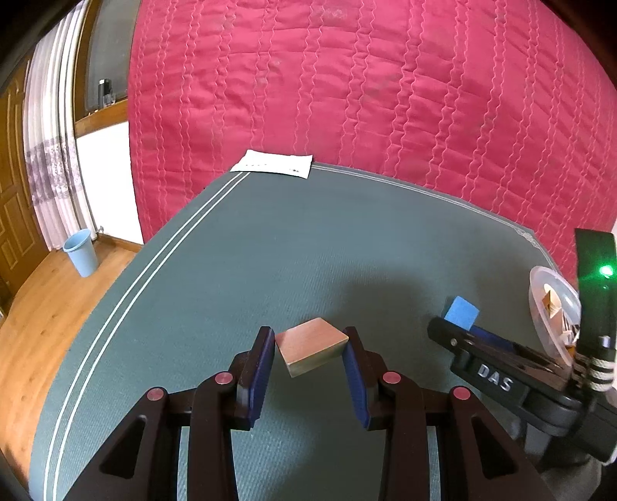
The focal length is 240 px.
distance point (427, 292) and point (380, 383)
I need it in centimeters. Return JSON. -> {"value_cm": 18.7}
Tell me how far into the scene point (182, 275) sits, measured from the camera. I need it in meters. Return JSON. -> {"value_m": 0.206}
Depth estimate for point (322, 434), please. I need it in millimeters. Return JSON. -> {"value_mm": 123}
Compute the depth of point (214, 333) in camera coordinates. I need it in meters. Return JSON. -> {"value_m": 0.168}
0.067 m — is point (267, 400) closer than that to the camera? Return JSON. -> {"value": false}
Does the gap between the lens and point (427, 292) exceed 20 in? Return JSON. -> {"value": false}
